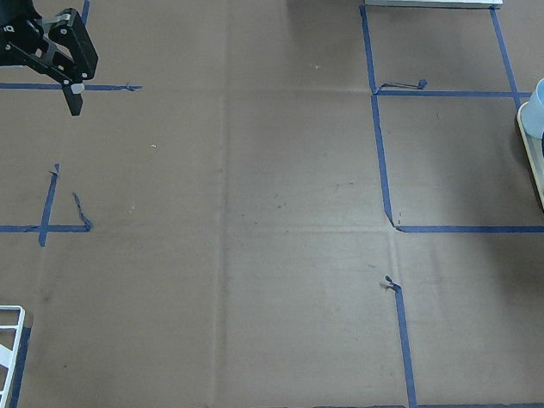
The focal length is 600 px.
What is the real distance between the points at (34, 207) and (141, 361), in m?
0.272
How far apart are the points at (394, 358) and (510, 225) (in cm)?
26.7
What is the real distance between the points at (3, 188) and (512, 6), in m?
0.912
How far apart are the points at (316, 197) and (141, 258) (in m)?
0.264
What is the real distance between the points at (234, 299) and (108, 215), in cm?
21.9
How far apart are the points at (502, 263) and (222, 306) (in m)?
0.398
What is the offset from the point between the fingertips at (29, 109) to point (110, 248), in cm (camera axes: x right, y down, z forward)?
1.1, 18.0, 25.2
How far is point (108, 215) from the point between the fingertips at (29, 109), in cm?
31.0
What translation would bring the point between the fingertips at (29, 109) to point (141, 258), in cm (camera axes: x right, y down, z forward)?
5.4, 19.4, 24.9
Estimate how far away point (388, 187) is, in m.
0.899
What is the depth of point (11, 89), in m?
0.949
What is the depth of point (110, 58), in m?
0.991
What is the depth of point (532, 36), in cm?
105.7
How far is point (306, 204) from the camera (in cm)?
87.6
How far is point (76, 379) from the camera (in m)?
0.744
